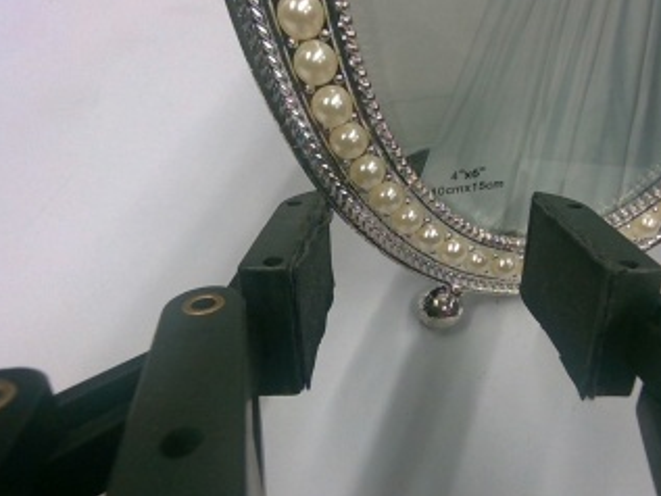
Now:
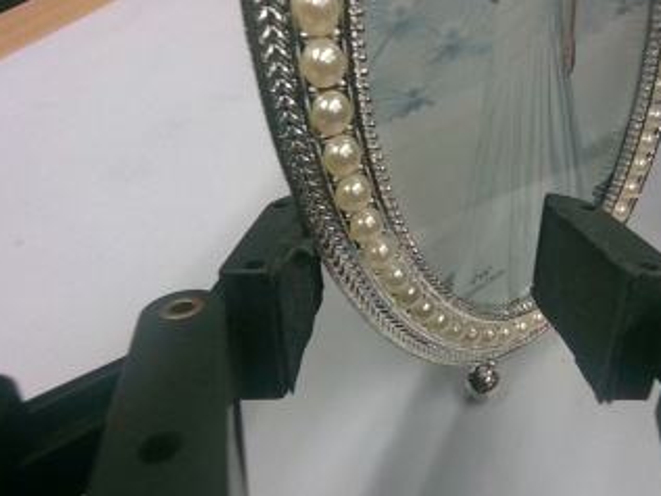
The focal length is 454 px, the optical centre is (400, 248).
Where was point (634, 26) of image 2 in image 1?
out of view
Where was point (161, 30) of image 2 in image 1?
out of view
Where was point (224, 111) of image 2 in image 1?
[183, 29]
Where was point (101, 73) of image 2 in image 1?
out of view
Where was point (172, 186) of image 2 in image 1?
[124, 122]
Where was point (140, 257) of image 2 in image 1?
[90, 210]
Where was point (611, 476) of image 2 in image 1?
out of view
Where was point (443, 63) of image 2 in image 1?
out of view
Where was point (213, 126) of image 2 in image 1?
[172, 47]
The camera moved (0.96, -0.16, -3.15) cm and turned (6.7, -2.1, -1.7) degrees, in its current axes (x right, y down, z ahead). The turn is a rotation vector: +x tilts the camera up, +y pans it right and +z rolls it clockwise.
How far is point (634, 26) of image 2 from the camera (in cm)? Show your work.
Same point in image 1: out of view, so can't triangulate
Depth by eye ≈ 13.0 cm
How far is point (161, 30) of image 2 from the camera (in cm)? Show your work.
Same point in image 1: out of view, so can't triangulate
Depth by eye ≈ 30.0 cm
